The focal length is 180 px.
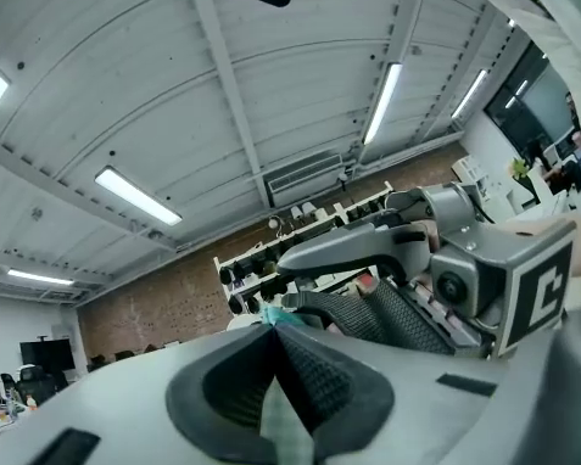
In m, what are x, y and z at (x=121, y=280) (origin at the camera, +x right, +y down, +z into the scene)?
(-3.462, 1.001, 2.833)

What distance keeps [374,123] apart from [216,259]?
290.3 centimetres

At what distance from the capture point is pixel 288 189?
2906 millimetres

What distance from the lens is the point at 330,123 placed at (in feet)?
7.842

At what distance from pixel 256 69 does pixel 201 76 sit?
1.603ft

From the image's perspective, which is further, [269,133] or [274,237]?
[274,237]

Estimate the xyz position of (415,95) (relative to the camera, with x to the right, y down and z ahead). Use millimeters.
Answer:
(2157, -2285, 2409)

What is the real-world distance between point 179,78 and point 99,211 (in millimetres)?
1790

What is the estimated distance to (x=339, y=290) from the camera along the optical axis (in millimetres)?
2300

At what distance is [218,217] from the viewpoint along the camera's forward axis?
3.253 meters

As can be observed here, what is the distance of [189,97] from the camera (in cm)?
125.8

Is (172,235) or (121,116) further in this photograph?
(172,235)

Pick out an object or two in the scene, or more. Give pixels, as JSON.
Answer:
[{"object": "pouch fabric", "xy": [288, 441]}]

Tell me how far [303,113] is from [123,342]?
5.100 metres

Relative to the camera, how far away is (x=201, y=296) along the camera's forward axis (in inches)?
113.21

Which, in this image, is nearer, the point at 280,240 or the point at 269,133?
the point at 269,133

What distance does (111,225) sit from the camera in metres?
1.728

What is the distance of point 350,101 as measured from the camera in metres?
2.133
